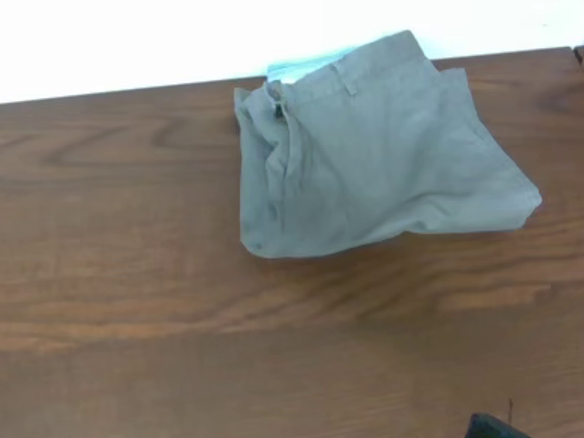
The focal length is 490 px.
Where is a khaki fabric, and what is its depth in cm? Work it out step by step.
Position in the image: (378, 163)
Endpoints: (241, 160), (485, 127)
Apparent size = sqrt((485 - 241)^2 + (160 - 127)^2) = 246 px
Physical size ≈ 27.4 cm
Depth = focal length * physical size / apparent size = 490 * 27.4 / 246 = 54.6 cm
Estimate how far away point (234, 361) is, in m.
0.481
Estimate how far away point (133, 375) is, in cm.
48.0
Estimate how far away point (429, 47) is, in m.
0.629
